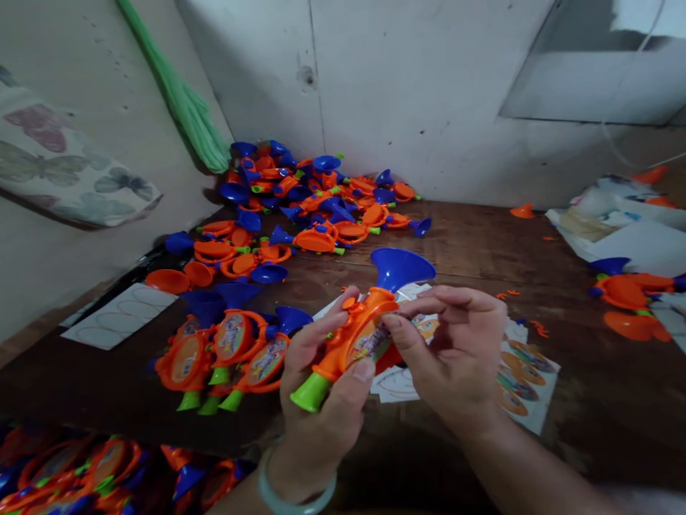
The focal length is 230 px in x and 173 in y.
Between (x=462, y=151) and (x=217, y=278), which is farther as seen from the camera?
(x=462, y=151)

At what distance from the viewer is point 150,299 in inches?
17.91

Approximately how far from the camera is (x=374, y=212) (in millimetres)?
606

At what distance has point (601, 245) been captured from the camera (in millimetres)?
504

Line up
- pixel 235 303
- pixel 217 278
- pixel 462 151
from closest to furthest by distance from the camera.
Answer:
pixel 235 303
pixel 217 278
pixel 462 151

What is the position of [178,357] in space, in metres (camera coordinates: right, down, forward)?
(-0.217, 0.178, 0.320)

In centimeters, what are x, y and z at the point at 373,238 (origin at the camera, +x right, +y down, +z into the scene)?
(8.3, -6.9, 60.0)

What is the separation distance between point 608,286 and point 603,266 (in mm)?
65

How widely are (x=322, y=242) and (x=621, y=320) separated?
610 millimetres

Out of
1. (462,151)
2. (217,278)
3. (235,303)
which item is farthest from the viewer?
(462,151)

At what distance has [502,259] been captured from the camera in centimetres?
52.3

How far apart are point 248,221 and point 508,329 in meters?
0.64

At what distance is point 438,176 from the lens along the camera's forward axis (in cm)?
67.1

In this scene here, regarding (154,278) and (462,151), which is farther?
(462,151)

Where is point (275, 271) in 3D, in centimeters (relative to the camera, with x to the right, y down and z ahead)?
(-13.7, 3.9, 47.9)

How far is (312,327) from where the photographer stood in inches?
6.20

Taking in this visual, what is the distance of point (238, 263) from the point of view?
48.8 cm

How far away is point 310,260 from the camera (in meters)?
0.55

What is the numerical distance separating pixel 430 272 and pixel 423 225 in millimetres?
410

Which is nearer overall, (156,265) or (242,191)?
(156,265)

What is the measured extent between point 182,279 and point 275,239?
0.21 metres

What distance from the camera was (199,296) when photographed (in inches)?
16.65

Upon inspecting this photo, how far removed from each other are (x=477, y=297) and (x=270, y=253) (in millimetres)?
455
